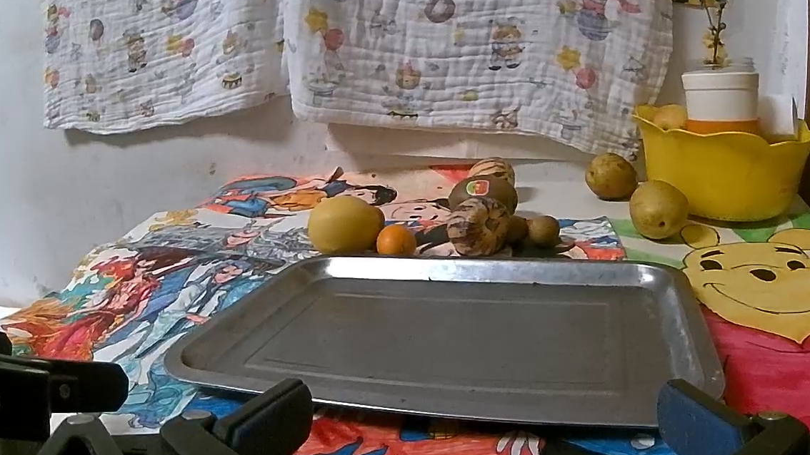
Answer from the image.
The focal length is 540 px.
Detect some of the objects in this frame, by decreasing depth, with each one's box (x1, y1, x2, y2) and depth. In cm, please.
- yellow round fruit: [585, 153, 638, 200], 58.1 cm
- yellow round fruit: [651, 104, 687, 130], 55.1 cm
- white plastic container: [682, 58, 759, 132], 47.2 cm
- yellow round fruit: [629, 180, 689, 240], 45.3 cm
- yellow round fruit: [307, 195, 384, 255], 44.1 cm
- small orange fruit: [376, 224, 417, 257], 43.5 cm
- silver metal tray: [165, 256, 724, 427], 31.4 cm

